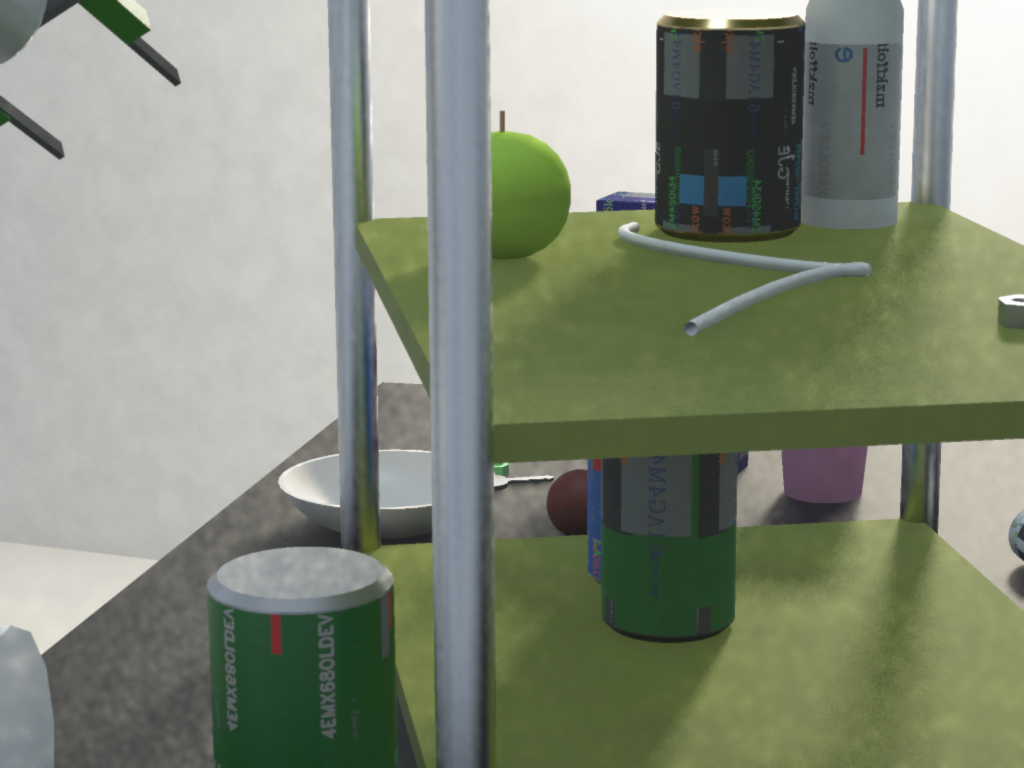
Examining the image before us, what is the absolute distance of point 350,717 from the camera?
2.948ft

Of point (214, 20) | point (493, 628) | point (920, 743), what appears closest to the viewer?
point (493, 628)

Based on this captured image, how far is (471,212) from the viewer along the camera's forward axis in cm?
77.1

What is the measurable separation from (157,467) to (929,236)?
2983mm

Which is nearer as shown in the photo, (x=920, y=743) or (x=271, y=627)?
(x=271, y=627)

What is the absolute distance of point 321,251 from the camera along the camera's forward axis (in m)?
3.809

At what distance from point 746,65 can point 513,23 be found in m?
2.513

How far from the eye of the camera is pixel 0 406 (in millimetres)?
4109

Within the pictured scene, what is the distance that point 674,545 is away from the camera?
109.7 cm

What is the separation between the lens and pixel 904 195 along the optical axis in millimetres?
3436

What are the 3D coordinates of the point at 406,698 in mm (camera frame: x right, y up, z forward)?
(-48, -142, 1044)

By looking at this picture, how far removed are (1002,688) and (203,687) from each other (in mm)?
373

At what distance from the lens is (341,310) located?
1.226 m

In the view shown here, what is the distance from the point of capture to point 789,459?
1395mm

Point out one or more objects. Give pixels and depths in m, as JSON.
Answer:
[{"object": "can", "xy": [669, 545], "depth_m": 1.097}]

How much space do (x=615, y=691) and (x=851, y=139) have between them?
316 mm

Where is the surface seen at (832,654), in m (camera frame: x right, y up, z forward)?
(0.152, -0.128, 1.096)

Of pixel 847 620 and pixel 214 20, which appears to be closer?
pixel 847 620
